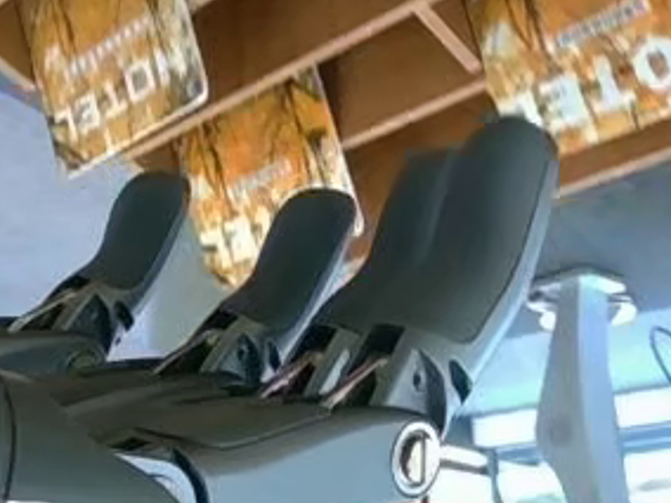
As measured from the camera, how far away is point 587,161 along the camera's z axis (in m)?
0.24

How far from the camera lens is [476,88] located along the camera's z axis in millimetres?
241

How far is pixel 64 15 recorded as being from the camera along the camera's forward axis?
0.807 feet

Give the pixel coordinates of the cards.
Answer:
[627, 20]

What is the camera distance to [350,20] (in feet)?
0.75

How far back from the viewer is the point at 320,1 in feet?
0.77

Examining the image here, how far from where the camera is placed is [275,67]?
0.797 feet

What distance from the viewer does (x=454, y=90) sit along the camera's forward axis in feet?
0.79

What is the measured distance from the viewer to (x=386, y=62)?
252 mm
